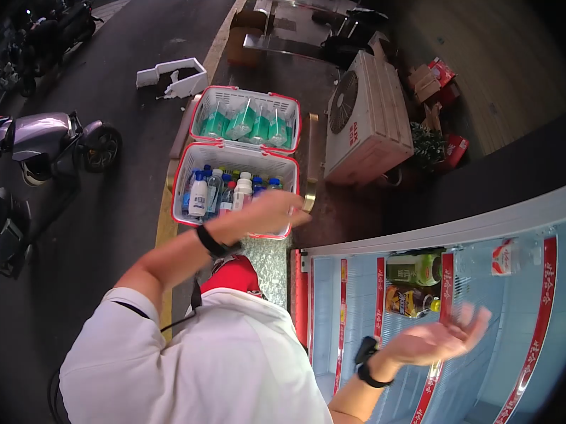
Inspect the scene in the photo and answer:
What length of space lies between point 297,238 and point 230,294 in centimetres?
101.2

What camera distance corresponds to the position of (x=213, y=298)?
0.483 m

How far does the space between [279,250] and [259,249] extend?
0.420 ft

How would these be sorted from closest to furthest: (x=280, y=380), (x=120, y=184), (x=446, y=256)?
(x=280, y=380)
(x=446, y=256)
(x=120, y=184)

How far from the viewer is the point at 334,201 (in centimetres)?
151.8

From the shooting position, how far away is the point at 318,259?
116.4 centimetres

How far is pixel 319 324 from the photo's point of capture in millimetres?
1124

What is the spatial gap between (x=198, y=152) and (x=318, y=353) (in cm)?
124.1

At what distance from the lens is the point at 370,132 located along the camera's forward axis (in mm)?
961

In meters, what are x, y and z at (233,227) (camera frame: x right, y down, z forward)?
(-0.087, 0.028, 0.375)

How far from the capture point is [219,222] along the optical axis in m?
0.373

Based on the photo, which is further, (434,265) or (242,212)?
(434,265)

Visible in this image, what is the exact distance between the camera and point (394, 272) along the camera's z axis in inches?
21.98

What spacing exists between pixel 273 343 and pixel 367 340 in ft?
0.620

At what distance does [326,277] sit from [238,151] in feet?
2.769

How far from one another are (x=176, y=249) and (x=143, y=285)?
0.275 feet

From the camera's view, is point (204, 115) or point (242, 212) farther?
point (204, 115)

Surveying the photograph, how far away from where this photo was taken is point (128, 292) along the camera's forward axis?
0.225 meters

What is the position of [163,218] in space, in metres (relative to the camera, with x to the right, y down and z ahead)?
(-0.814, 0.046, 1.326)

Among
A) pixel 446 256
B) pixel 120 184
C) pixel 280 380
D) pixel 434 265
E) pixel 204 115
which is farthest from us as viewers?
pixel 120 184

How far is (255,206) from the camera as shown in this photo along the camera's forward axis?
38.5 centimetres

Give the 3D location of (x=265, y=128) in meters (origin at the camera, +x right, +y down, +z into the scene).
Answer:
(-0.066, -0.342, 0.842)

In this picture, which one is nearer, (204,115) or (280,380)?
(280,380)
